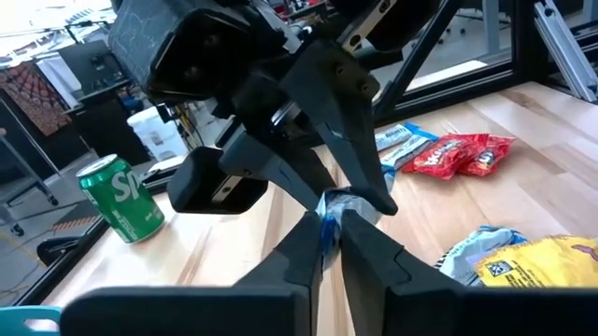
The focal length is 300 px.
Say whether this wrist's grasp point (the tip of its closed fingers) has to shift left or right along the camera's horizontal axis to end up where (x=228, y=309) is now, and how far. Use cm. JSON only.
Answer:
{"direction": "left", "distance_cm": 1.9}

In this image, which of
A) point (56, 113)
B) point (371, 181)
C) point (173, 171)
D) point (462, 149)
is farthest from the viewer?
point (56, 113)

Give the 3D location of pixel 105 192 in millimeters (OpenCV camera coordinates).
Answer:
(-259, 29, 396)

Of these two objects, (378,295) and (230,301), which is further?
(378,295)

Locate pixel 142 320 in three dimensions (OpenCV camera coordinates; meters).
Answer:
(-0.019, 0.018, 0.036)

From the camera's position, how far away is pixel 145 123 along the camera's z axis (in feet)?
11.179

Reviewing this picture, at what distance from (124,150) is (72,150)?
5.196 ft

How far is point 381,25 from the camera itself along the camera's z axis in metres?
0.168

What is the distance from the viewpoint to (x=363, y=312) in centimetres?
7.9

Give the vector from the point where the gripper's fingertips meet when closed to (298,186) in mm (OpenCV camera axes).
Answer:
(-12, -11, 42)

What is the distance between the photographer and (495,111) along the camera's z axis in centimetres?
41.4

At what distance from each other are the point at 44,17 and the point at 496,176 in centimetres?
499.0

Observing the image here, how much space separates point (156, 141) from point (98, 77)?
123.0 cm

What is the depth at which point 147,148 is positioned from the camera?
362.2cm

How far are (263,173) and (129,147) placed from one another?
423.5cm

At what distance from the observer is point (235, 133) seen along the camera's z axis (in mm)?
169

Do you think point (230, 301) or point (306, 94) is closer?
point (230, 301)

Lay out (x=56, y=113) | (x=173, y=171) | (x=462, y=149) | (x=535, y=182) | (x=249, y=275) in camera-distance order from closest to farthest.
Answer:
(x=249, y=275) < (x=535, y=182) < (x=462, y=149) < (x=173, y=171) < (x=56, y=113)

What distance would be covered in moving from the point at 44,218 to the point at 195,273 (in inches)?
161.39

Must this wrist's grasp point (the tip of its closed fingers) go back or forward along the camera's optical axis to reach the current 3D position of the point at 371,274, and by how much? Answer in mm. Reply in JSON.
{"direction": "back", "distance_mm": 38}

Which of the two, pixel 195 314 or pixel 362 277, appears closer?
pixel 195 314

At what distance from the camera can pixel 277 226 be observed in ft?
1.186

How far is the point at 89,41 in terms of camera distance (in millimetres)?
3713

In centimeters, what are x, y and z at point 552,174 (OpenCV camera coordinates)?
(23.6, 0.3, 28.1)

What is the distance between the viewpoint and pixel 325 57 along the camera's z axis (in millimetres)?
135

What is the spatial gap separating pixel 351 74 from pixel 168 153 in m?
3.798

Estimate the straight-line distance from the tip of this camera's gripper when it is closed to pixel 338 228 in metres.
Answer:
0.004
